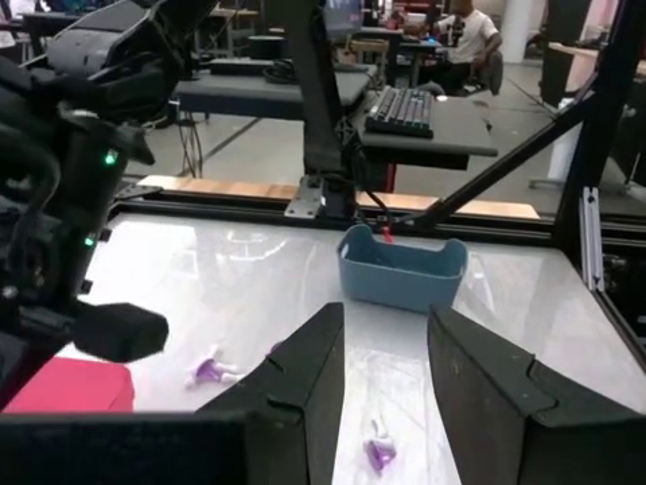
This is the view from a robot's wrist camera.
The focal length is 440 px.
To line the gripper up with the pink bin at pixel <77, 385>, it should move 22.7 cm left and 16.7 cm down.
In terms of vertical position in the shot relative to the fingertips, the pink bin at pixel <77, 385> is further down.
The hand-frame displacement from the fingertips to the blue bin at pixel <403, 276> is 5.0 cm right, 14.6 cm down and 35.8 cm forward.
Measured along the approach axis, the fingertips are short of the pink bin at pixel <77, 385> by 18.9 cm.
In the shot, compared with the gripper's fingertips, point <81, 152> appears higher.
